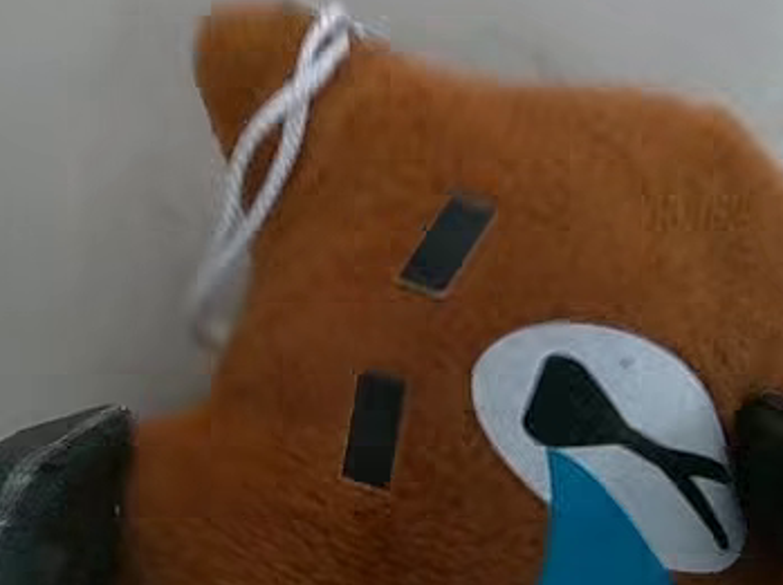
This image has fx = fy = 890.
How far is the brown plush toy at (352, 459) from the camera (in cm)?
9.5
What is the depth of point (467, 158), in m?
0.10
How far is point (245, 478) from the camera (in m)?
0.09
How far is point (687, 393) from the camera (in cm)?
9.4
